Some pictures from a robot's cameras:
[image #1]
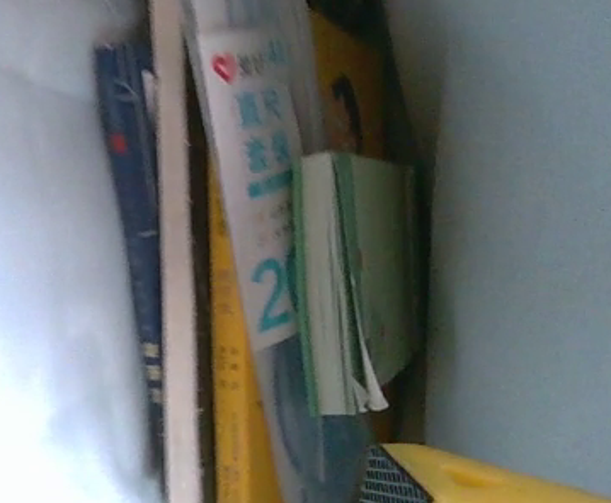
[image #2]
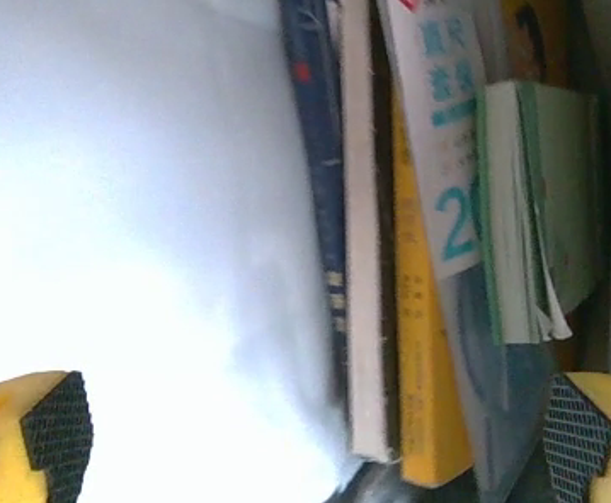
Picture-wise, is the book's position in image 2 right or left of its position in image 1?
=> right
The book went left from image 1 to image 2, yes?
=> no
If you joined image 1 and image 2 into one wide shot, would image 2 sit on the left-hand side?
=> yes
